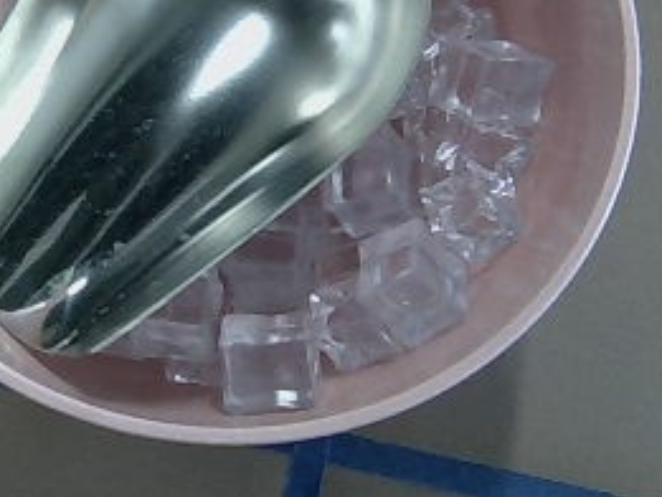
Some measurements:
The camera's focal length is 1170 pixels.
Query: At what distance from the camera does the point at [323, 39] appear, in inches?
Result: 11.5 inches.
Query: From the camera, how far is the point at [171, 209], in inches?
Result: Roughly 11.6 inches from the viewpoint.
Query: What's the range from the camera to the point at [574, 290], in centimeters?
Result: It's 37.6 centimeters away.
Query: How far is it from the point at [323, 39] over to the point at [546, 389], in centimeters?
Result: I'd say 13.6 centimeters.
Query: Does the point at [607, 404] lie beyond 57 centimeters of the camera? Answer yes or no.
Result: No
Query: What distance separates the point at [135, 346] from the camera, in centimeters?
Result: About 29.8 centimeters.
